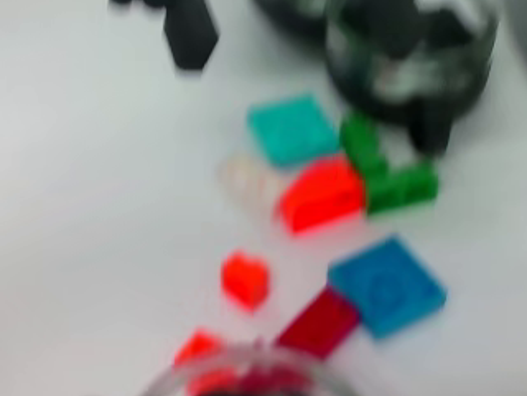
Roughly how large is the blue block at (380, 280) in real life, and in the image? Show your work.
True size: about 3.2 cm
Opposite edges: (358, 254), (415, 320)
Apparent size = sqrt((415 - 358)^2 + (320 - 254)^2) = 87 px
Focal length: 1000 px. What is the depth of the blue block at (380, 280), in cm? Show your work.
Distance = focal length * true size / apparent size = 1000 * 3.2 / 87 = 36.8 cm
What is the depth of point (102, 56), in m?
0.484
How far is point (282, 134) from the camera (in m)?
0.425
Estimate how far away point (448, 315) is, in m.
0.366
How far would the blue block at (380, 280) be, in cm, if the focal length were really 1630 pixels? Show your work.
Distance = focal length * true size / apparent size = 1630 * 3.2 / 87 = 60.0 cm
